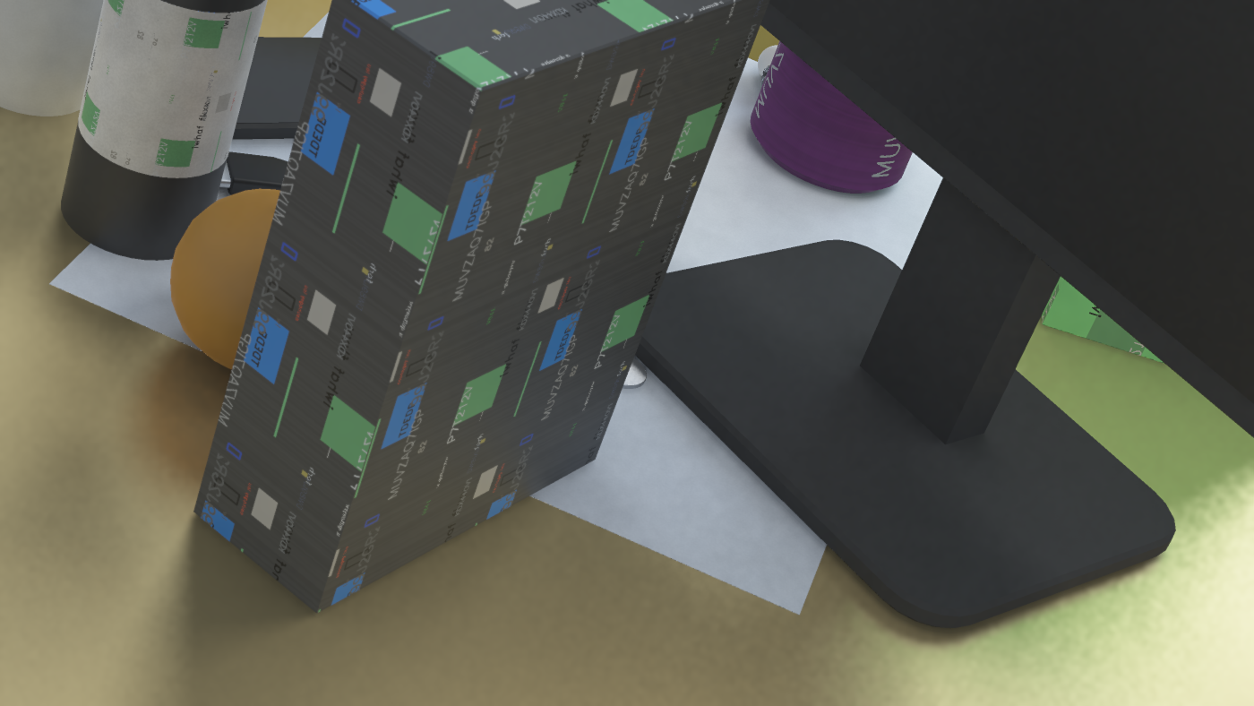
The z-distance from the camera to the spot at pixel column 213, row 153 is 0.989 m.
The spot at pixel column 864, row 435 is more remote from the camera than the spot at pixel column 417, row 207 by 0.260 m.
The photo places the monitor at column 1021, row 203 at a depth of 0.989 m.
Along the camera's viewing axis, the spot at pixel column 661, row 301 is 1.077 m out.
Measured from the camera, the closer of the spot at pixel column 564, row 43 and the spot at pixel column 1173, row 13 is the spot at pixel column 564, row 43.
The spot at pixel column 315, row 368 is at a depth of 0.830 m.
